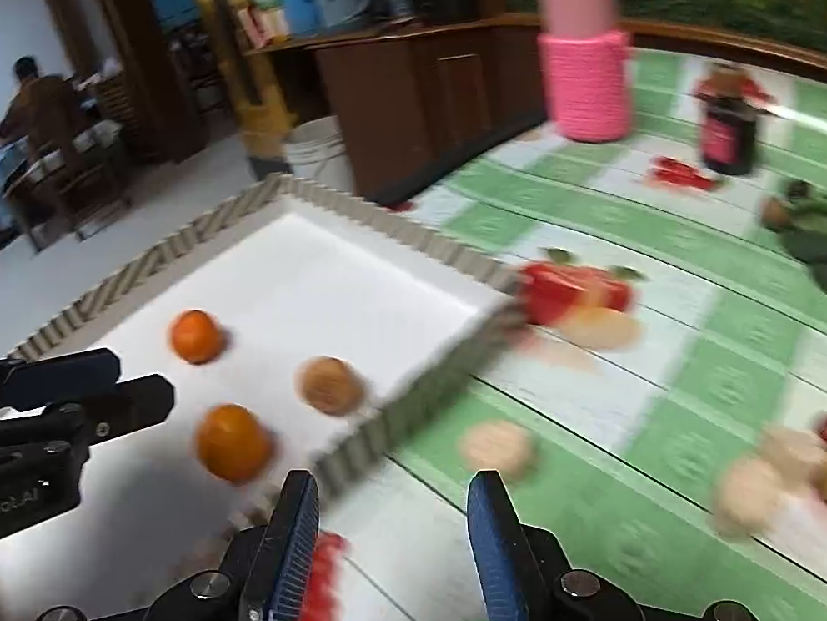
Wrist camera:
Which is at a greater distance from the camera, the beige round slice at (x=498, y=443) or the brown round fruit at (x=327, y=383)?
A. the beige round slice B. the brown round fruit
B

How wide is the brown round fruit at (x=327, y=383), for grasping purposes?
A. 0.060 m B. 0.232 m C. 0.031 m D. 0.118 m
C

